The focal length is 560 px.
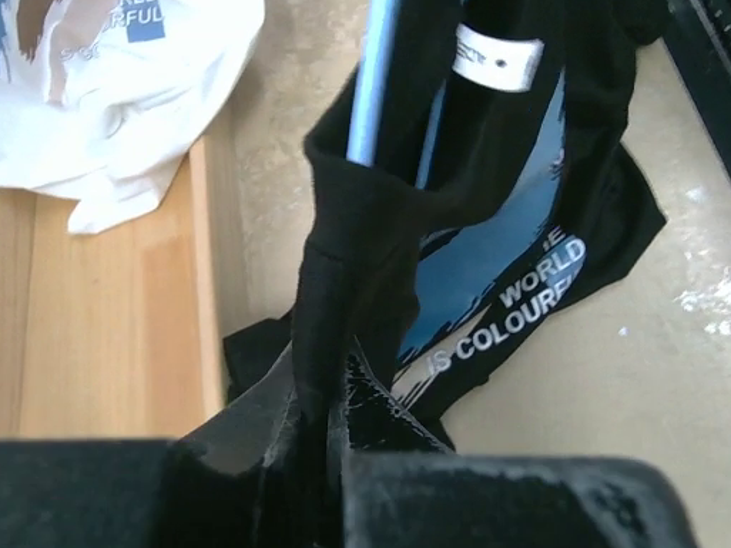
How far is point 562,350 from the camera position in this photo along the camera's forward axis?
37.2cm

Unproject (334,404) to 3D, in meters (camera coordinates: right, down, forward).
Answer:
(-0.005, 0.023, 0.097)

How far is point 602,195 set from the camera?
37.1 cm

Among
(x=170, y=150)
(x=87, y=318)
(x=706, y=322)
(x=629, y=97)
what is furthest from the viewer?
(x=87, y=318)

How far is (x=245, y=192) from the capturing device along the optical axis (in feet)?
1.58

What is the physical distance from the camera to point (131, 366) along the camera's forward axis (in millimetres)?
455

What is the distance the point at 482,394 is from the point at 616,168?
182mm

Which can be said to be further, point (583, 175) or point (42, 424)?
point (42, 424)

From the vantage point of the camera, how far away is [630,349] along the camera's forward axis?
1.184ft

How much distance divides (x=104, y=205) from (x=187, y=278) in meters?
0.12

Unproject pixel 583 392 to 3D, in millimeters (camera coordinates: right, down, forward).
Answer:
(140, 76, 361)

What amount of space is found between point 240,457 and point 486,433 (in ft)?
1.06

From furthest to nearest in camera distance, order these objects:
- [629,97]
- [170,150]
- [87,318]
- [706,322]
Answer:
[87,318] > [170,150] > [629,97] > [706,322]

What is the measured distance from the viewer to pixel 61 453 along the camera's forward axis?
0.03m

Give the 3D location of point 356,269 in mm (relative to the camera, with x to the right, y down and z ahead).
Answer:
(-2, -1, 104)

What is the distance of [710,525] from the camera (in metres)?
0.32

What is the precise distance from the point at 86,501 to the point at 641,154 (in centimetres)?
43.6

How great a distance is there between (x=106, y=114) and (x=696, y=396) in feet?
1.64

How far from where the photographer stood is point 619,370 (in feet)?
1.18

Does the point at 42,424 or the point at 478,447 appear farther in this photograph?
the point at 42,424

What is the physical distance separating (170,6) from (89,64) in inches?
3.59

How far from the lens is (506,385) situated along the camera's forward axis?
37.5 centimetres
